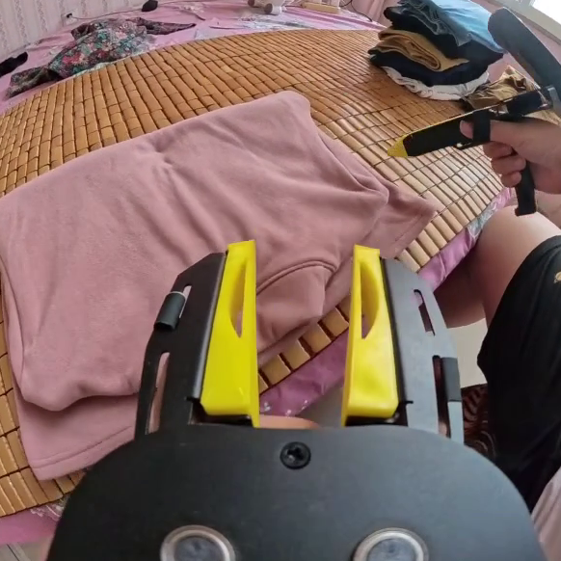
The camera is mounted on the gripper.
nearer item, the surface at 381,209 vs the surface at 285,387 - The surface at 285,387.
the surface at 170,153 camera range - 0.313 meters.
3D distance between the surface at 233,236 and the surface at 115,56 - 0.774 meters.
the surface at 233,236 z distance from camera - 0.271 meters.
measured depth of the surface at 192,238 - 0.269 meters.
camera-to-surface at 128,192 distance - 0.277 meters.
